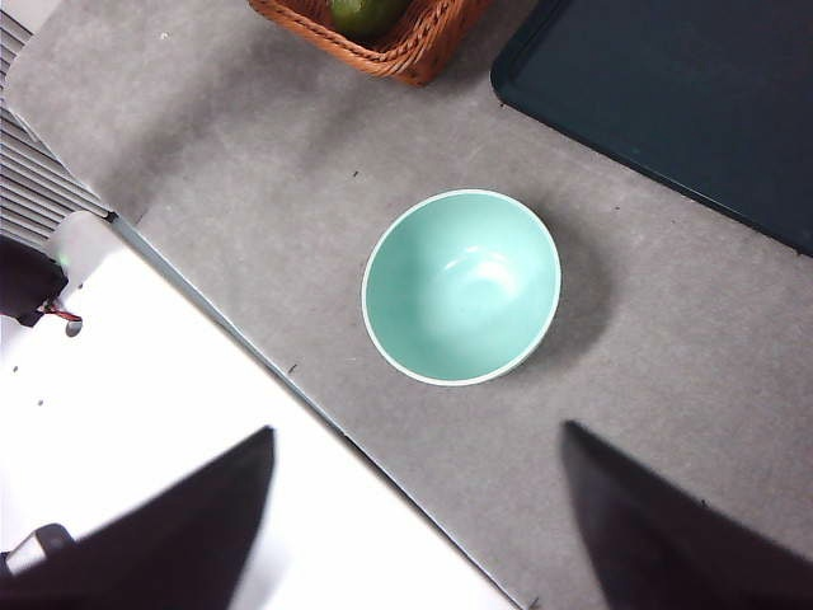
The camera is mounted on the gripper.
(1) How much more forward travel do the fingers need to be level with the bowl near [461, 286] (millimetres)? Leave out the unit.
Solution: 264
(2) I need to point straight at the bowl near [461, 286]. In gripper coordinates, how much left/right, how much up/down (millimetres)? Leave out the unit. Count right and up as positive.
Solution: [31, -59]
